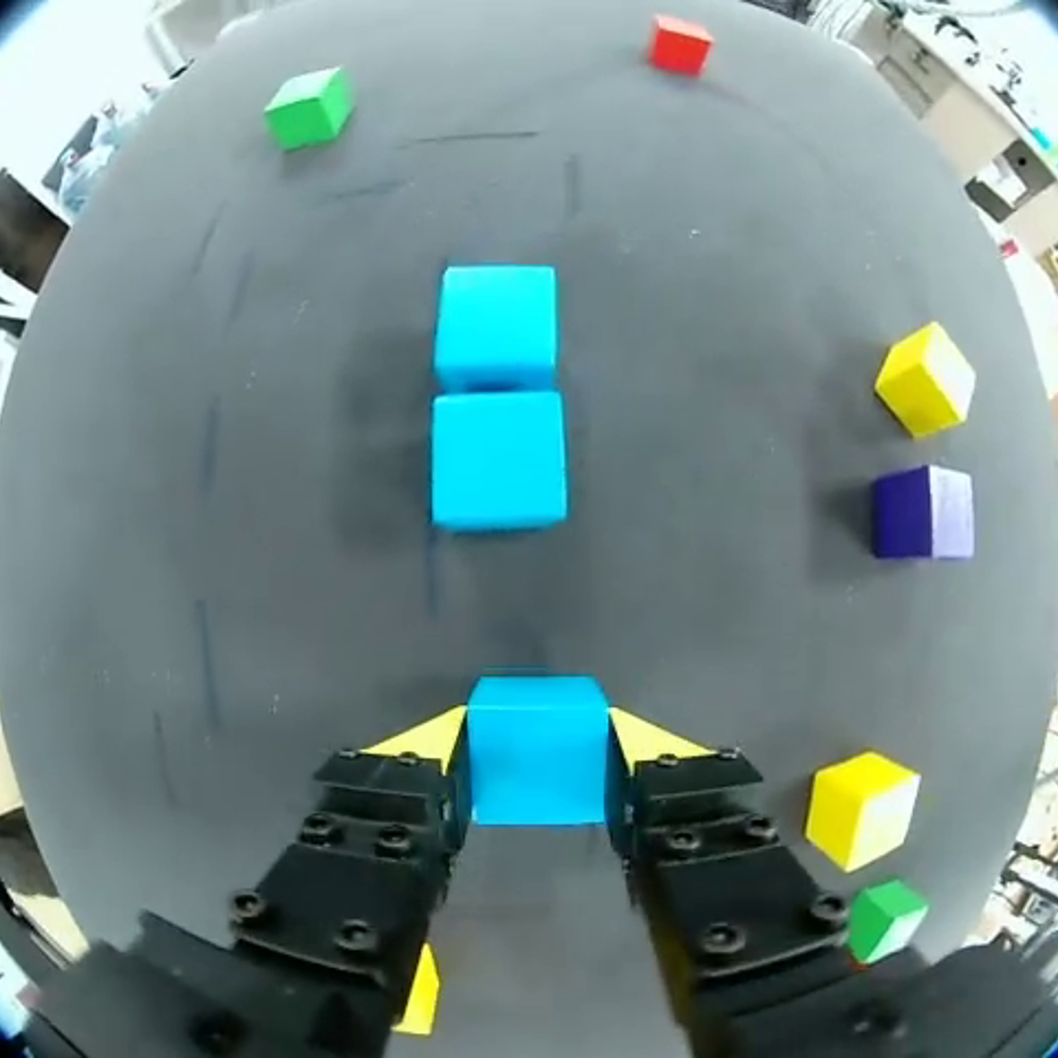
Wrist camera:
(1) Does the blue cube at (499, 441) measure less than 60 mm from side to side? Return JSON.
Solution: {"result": true}
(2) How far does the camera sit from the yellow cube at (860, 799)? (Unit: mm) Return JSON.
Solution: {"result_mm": 104}
